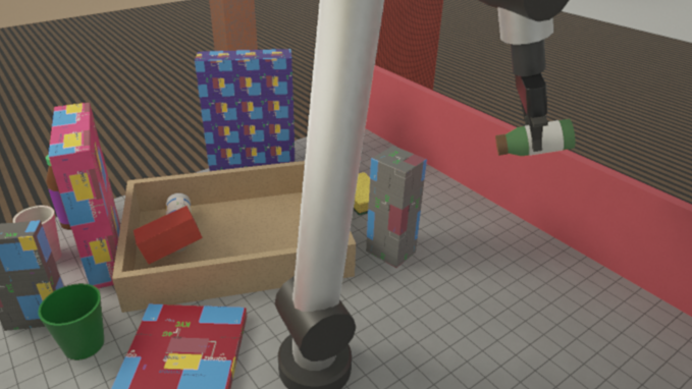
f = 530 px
What's the camera's distance to the cup at (70, 308)? (Unit: cm) Roughly is fine. Return JSON. Answer: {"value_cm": 81}
So how far away from us is the box at (14, 270) in this picture? (Unit: cm) Roughly is fine. Return JSON. Answer: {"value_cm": 78}
Could you estimate how much farther the spot at (674, 188) is from the camera than the spot at (191, 368)? (Unit: cm) Roughly is fine. Return JSON. Answer: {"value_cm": 175}
Is the spot at (541, 324) less than 43 cm from the camera? Return JSON. Answer: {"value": false}
Which sits further from the lens, the spot at (437, 4) or the spot at (530, 332)? Return JSON. Answer: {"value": "spot at (437, 4)"}
From this vantage point, how far off is the spot at (651, 307)? (Unit: cm) Roughly is fine. Return JSON. Answer: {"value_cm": 93}
Estimate the distance between the camera and the spot at (243, 282). (Unit: cm) Roughly is fine. Return JSON. Answer: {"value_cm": 91}
